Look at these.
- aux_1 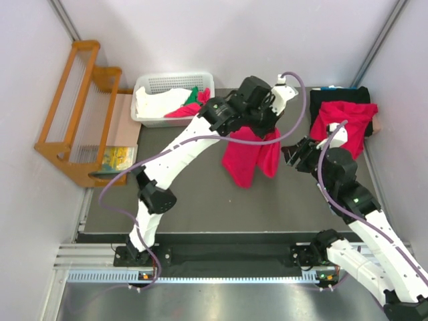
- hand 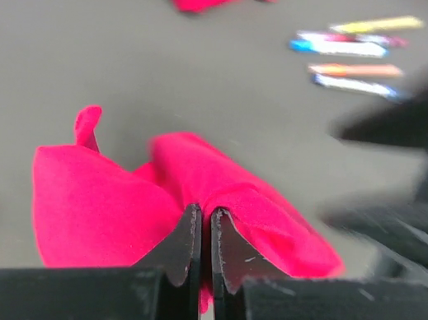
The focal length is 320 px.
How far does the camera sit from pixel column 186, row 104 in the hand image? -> Approx. 44.6 cm.
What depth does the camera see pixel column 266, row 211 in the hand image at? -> Approx. 15.2 cm.
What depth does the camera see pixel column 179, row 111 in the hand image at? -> Approx. 44.5 cm.
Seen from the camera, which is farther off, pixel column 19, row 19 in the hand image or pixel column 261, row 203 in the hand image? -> Pixel column 19, row 19 in the hand image.
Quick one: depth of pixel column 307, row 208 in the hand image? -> Approx. 43.8 cm.
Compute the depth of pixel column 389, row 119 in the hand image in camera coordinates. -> Approx. 18.7 cm.
